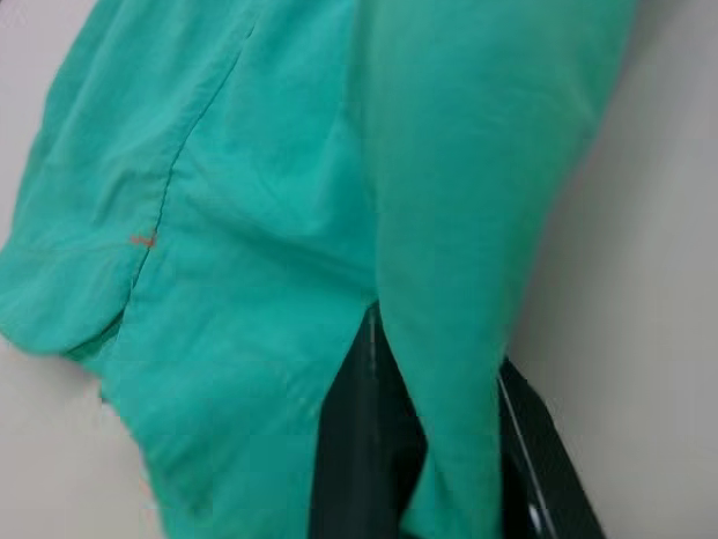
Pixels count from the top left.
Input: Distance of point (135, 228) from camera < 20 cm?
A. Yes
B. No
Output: A
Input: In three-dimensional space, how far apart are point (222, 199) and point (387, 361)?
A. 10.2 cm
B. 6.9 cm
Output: B
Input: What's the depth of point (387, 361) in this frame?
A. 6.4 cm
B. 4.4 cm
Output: A
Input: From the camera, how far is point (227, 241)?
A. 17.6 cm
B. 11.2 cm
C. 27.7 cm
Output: B
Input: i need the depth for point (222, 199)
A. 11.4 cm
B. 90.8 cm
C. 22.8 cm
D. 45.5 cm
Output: A
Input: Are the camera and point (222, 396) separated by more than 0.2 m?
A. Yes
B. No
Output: B
